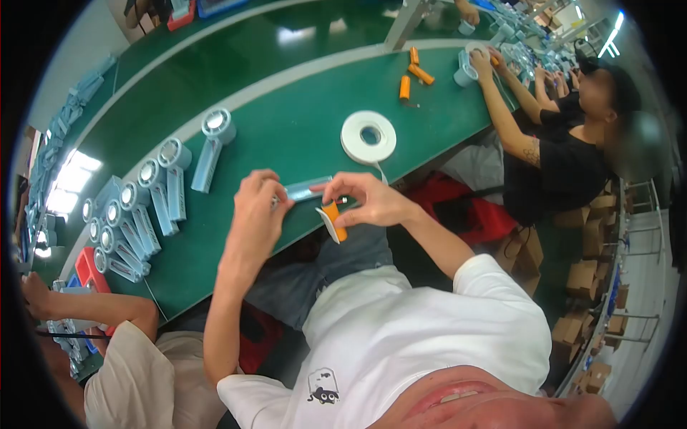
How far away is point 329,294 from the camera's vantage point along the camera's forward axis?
0.54 m

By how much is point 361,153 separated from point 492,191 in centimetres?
59.3

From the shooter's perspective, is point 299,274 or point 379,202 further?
point 299,274

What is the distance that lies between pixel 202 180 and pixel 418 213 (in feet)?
1.23

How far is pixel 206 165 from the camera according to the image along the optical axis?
318 millimetres

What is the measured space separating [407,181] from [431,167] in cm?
17.3

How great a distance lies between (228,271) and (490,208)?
34.90 inches

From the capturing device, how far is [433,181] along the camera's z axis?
1.09m

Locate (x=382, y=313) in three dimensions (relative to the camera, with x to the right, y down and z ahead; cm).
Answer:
(6.2, 19.1, 40.4)

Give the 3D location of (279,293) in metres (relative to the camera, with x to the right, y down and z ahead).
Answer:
(-0.197, 0.211, 0.561)

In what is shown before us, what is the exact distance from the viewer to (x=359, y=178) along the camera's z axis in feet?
1.05

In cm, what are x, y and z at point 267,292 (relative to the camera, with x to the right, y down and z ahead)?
(-23.3, 21.0, 55.8)

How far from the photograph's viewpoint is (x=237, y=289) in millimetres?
252

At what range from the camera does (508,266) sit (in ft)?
2.79

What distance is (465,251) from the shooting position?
0.41 metres

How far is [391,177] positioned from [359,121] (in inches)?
5.01

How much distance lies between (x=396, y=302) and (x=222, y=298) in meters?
0.34

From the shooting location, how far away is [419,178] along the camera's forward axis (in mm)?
1116

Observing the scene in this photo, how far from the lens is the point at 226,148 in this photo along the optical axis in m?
0.36
